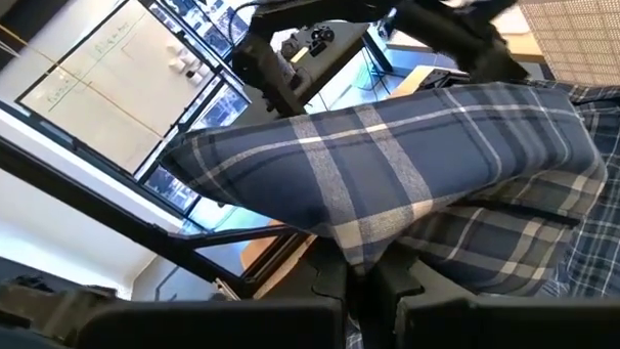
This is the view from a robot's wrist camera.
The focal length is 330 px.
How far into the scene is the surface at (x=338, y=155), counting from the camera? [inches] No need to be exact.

4

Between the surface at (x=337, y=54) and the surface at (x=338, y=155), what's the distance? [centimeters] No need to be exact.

109

